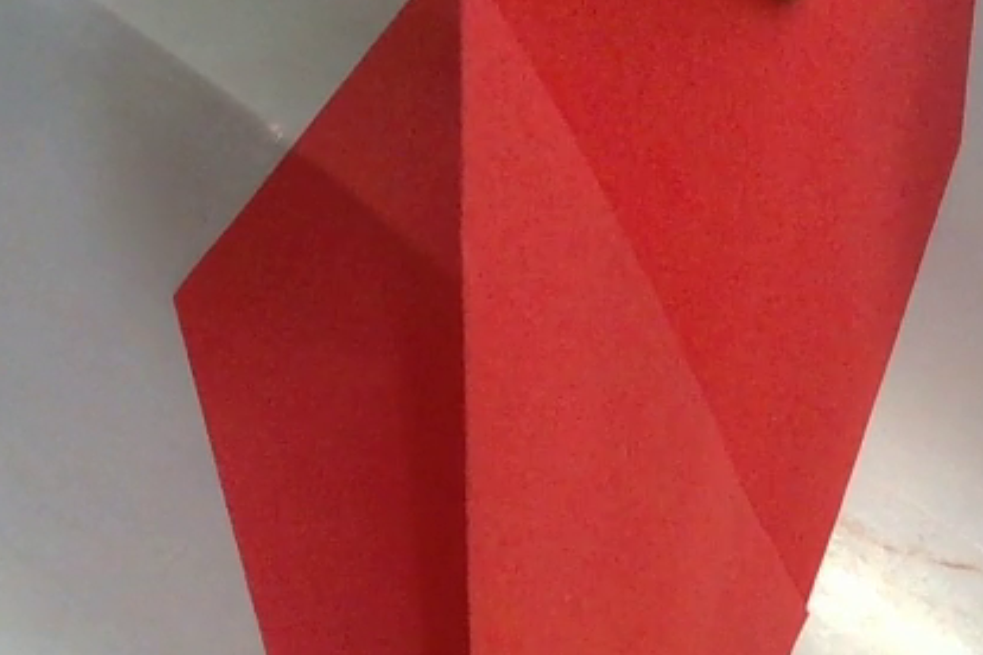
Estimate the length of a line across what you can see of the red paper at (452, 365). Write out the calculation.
True size ≈ 9.9 cm
Opposite edges: (193, 279), (842, 494)
Size in pixels = √((842 − 193)² + (494 − 279)²) = 684 px
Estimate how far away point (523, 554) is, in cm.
7.8
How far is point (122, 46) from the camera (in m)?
0.141
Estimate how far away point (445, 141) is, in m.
0.148
